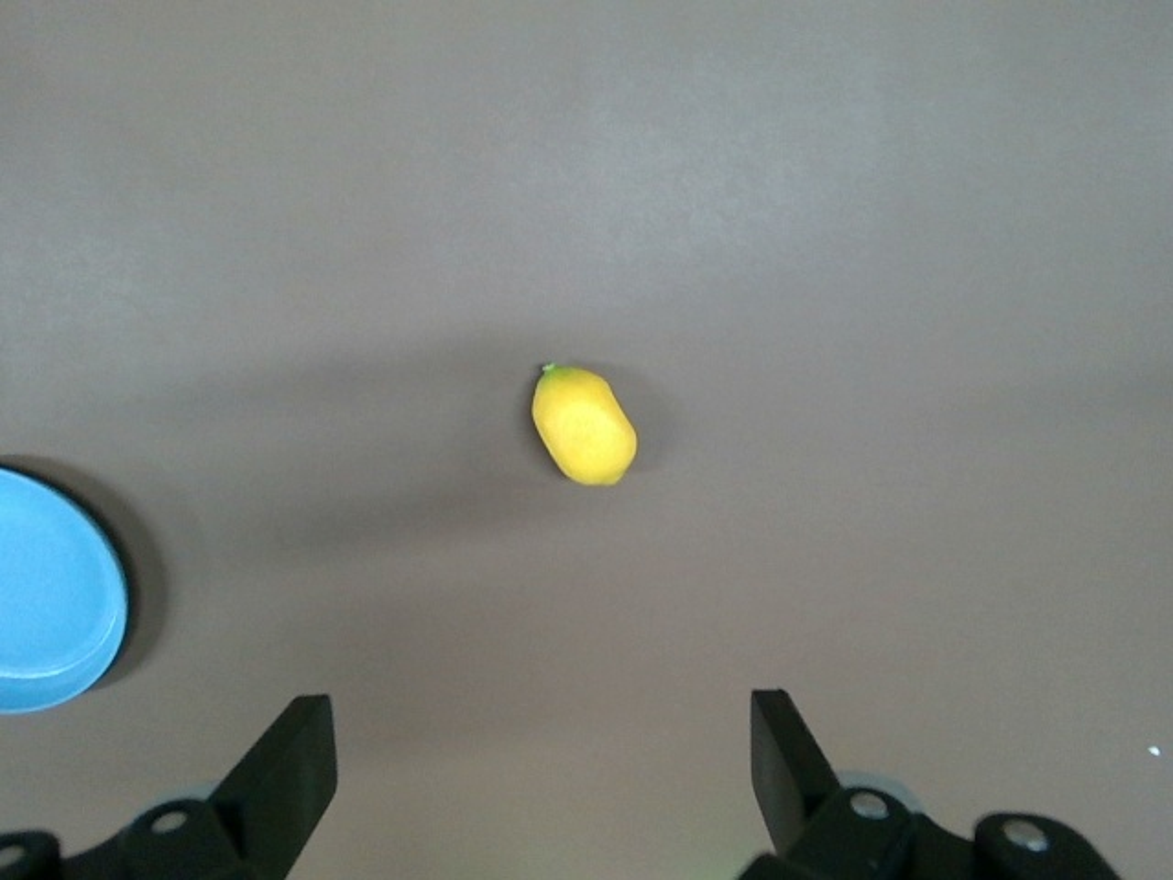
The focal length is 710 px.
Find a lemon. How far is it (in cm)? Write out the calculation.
Position in the image: (583, 429)
Edge pixels: (549, 365), (615, 483)
Size in the image = √((615 − 549)² + (483 − 365)²) = 135 px
Physical size ≈ 9.3 cm
Depth = focal length × physical size / size in the image = 710 × 9.3 / 135 = 48.9 cm
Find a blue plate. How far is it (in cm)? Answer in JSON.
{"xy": [63, 578], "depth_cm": 53.0}
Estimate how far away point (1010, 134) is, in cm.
47.7
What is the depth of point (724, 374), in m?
0.514
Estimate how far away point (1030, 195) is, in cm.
48.7
